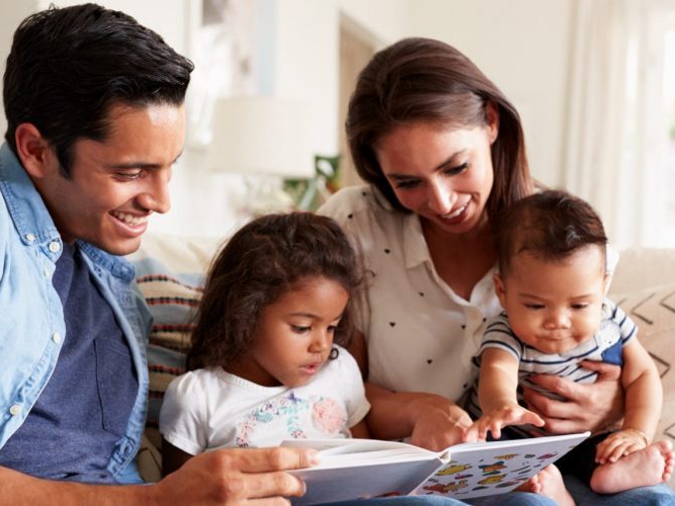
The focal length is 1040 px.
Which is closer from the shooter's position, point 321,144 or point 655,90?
point 321,144

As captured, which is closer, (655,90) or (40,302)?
(40,302)

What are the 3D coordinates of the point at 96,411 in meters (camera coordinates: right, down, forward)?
(-0.36, 0.24, 1.58)

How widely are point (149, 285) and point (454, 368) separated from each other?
587mm

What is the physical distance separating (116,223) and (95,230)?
37mm

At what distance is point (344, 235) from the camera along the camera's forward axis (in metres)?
1.81

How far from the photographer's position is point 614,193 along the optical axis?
7.26 m

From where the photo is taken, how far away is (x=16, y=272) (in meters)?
1.40

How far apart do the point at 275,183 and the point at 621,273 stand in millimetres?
2746

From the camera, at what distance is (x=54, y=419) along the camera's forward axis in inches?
59.3

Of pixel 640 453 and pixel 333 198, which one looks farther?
pixel 333 198

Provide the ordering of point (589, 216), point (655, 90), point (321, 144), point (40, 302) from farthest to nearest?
point (655, 90)
point (321, 144)
point (589, 216)
point (40, 302)

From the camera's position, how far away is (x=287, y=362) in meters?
1.68

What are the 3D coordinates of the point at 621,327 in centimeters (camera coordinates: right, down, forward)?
(50, 13, 181)

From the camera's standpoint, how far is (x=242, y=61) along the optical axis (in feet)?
15.2

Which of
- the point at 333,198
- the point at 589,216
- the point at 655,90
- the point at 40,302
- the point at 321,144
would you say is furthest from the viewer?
the point at 655,90

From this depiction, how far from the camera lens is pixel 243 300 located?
1674mm

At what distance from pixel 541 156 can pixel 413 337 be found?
5.75 meters

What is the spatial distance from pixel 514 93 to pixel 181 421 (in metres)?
6.19

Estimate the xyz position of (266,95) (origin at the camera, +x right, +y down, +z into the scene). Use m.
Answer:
(-0.33, -0.73, 4.87)

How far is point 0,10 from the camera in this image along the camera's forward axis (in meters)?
3.23

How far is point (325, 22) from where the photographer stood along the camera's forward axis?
571cm

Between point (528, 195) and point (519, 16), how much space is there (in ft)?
19.7
